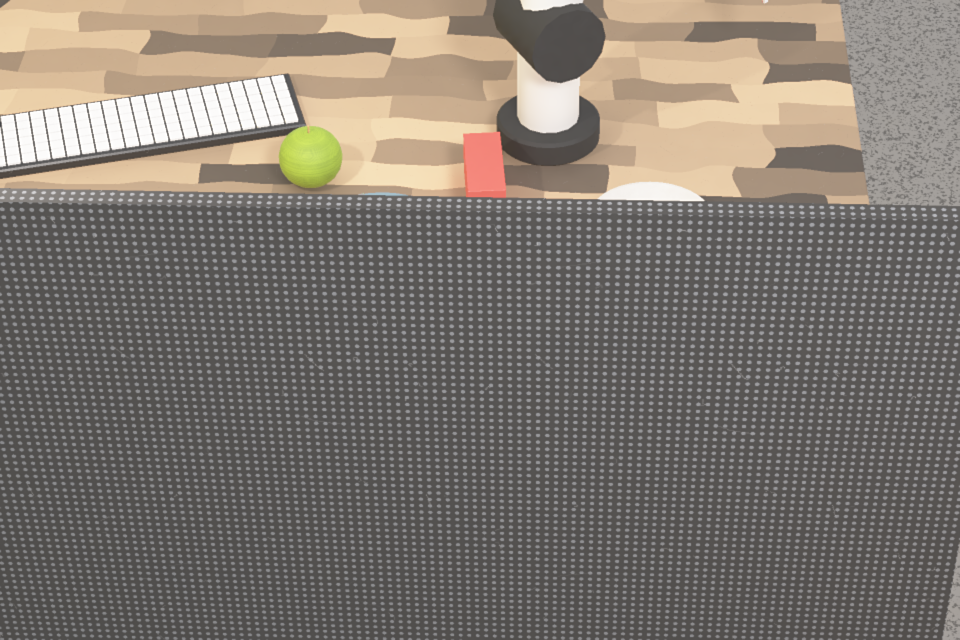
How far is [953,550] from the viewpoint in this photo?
2.080m

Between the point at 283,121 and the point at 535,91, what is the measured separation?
1.124 feet

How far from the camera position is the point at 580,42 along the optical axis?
2690 millimetres

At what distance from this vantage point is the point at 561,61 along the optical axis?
8.840 feet

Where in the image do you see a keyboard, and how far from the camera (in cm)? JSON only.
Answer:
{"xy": [148, 125], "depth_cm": 283.9}

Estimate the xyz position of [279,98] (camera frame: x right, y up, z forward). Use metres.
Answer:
(-0.267, 0.295, 2.885)

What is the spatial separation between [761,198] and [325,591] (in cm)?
86.7

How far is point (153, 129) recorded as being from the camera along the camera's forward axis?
9.290ft

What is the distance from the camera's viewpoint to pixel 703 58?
9.764 feet

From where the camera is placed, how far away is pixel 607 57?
9.782ft

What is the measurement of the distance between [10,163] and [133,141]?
0.159 meters

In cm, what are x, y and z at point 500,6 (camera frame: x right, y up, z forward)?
(2.6, 39.4, 272.7)

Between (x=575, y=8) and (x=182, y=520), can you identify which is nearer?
(x=182, y=520)

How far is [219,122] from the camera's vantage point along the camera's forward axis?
9.324ft

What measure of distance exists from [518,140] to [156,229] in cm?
96.0

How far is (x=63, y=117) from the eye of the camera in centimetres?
285.6

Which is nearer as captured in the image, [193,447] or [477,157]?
[193,447]

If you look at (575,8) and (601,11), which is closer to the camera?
(575,8)
